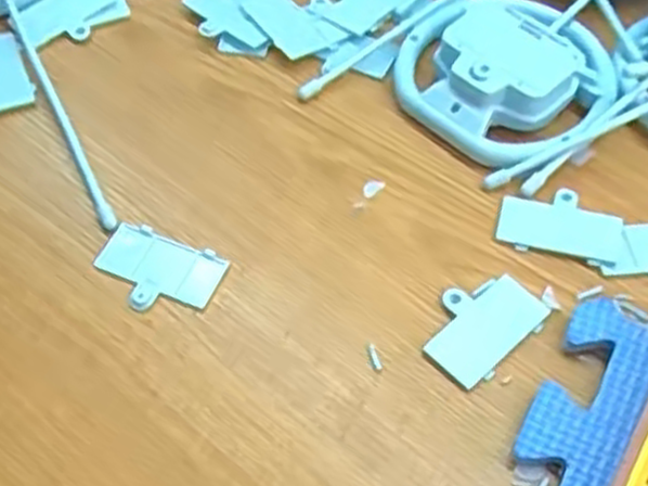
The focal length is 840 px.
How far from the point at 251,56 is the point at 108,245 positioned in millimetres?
138

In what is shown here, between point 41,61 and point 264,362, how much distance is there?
0.212m

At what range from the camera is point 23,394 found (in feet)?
1.062

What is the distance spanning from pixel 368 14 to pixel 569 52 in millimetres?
110

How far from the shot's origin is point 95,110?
416 mm

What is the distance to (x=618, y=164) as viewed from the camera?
402 mm

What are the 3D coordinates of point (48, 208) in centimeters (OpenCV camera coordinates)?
(-12.5, -1.5, 37.9)

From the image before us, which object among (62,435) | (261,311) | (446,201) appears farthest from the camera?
(446,201)

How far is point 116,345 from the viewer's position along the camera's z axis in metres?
0.337

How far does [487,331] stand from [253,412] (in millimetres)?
101

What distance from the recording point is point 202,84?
0.430 meters

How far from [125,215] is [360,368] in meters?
0.127

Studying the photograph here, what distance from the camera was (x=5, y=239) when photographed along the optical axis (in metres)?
0.368

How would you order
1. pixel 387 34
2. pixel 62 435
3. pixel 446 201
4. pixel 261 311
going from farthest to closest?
pixel 387 34 → pixel 446 201 → pixel 261 311 → pixel 62 435

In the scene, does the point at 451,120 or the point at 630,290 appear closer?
the point at 630,290

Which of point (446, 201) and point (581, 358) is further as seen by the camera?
point (446, 201)

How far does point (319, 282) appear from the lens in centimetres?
35.8

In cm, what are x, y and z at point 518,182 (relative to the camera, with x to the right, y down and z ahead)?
(8.9, -2.7, 39.0)

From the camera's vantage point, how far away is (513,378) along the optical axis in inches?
13.14

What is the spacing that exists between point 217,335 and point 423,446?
3.71 inches

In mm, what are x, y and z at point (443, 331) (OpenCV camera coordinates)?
(49, 36, 341)

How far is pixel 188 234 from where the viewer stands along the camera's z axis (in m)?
0.370

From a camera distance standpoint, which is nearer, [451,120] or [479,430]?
[479,430]
